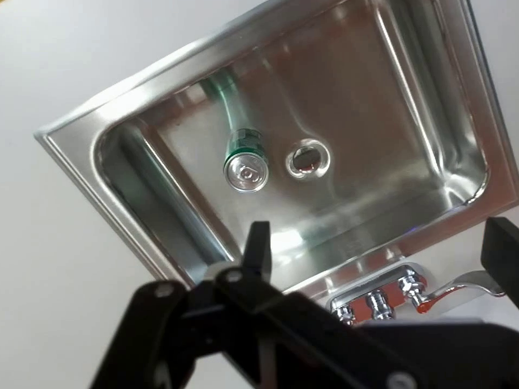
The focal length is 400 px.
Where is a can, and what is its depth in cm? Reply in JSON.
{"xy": [247, 172], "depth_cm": 48.3}
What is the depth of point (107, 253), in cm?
50.9
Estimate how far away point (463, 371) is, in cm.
8.2
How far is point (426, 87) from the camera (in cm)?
52.3
